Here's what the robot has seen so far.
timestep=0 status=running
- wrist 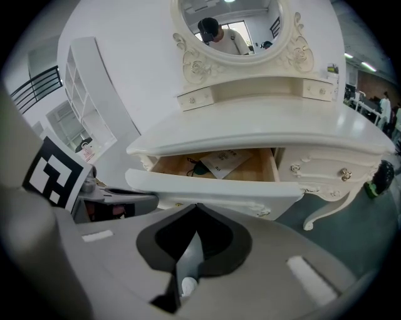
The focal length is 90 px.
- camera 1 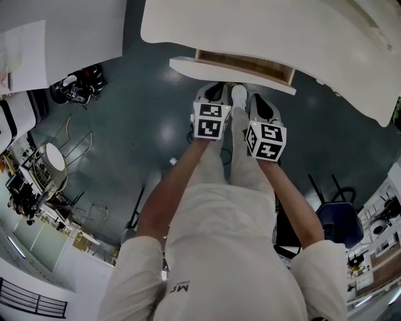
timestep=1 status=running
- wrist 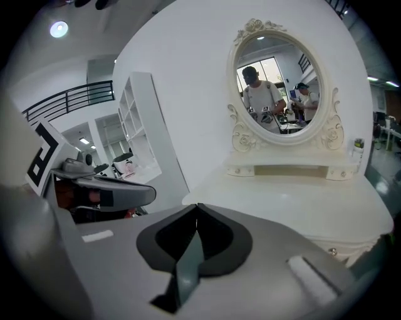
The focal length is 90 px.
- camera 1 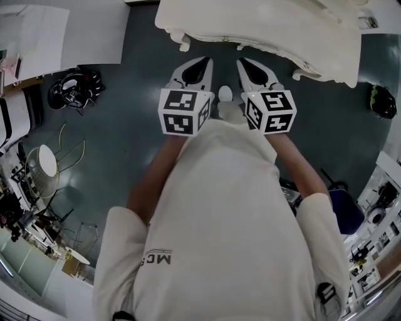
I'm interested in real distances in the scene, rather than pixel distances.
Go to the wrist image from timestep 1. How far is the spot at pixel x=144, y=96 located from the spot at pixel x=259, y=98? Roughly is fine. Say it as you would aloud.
one hundred three centimetres
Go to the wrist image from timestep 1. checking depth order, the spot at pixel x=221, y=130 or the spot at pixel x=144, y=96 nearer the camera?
the spot at pixel x=221, y=130
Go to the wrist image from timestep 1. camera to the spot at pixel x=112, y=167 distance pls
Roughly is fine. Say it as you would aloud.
one hundred eighty-six centimetres
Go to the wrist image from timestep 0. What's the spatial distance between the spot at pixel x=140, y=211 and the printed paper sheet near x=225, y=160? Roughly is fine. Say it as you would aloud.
twenty-five centimetres
